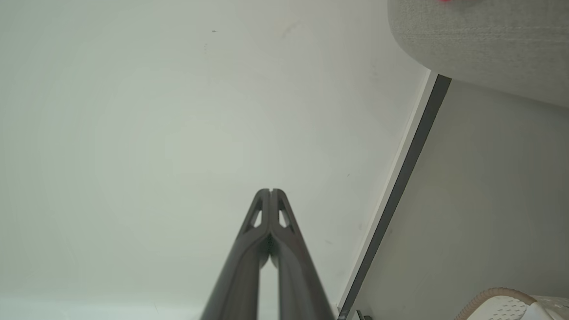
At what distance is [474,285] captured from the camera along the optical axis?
471mm

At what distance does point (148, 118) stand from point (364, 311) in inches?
36.79

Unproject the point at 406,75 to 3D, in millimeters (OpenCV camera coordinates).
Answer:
(287, -200, 572)

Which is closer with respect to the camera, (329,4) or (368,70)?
(329,4)

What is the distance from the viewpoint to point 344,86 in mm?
568

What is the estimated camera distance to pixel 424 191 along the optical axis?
0.63 m

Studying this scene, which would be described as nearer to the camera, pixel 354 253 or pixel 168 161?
pixel 168 161

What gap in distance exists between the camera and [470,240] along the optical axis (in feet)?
1.61

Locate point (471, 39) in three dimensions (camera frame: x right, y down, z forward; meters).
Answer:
(0.161, -0.105, 0.206)

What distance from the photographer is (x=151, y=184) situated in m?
0.62

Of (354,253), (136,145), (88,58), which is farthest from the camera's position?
(354,253)

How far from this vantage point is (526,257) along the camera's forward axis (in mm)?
388

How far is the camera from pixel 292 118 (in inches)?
23.17

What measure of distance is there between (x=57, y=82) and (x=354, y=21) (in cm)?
65.9

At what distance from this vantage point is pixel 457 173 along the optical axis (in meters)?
0.54

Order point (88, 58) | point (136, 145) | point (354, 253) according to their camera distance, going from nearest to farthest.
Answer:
point (88, 58) → point (136, 145) → point (354, 253)

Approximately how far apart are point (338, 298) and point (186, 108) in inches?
34.43

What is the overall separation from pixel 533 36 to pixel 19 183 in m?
0.98

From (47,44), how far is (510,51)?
73.5 cm

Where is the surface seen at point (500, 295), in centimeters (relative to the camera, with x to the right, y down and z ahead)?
(28.8, 18.0, 31.2)

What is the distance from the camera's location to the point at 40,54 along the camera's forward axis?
45.4cm

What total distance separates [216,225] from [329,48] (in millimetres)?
567

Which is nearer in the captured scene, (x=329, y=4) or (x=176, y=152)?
(x=329, y=4)
